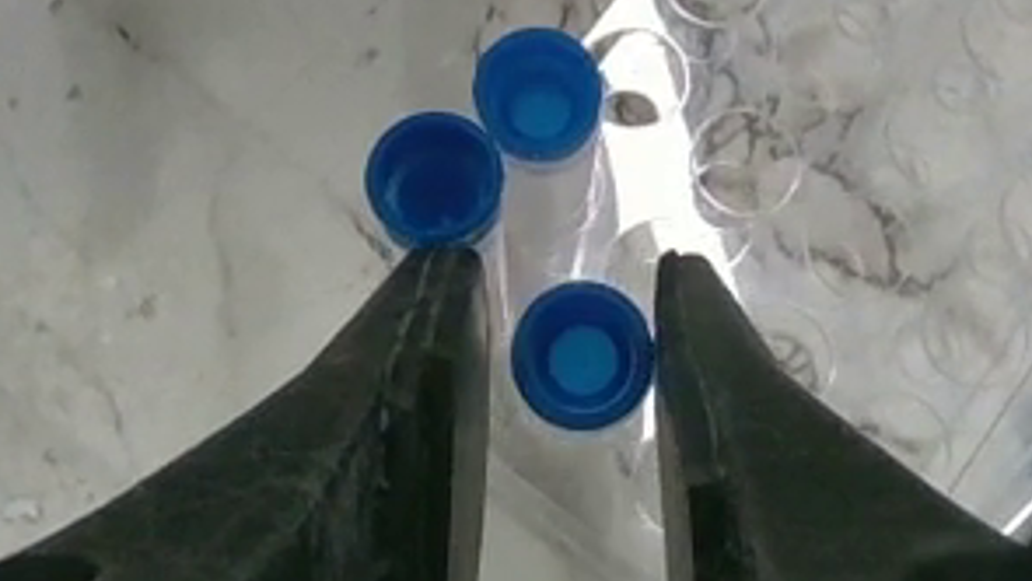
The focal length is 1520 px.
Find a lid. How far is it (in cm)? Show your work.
Position in the image: (432, 166)
Edge pixels: (365, 180), (502, 180)
Apparent span = 502 - 365 = 137 px
Actual span ≈ 1.3 cm
Distance = focal length * actual span / apparent span = 1520 * 1.3 / 137 = 14.4 cm
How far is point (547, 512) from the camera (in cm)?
22.3
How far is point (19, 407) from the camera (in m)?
0.223
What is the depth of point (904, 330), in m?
0.233
